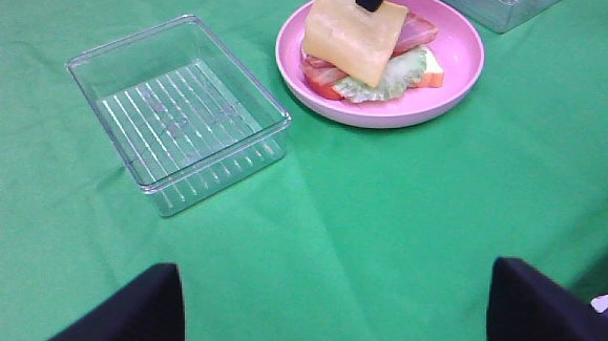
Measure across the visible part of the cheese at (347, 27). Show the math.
Physical size ~ 8.5 cm
Edge pixels: (310, 11), (393, 48)
Size in the image = sqrt((393 - 310)**2 + (48 - 11)**2) = 91 px
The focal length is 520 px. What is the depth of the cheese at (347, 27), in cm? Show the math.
Depth = focal length * physical size / size in the image = 520 * 8.5 / 91 = 48.6 cm
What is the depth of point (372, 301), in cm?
38.0
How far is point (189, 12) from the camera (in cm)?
62.2
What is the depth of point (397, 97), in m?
0.502
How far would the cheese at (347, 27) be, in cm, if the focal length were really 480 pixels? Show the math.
Depth = focal length * physical size / size in the image = 480 * 8.5 / 91 = 44.8 cm
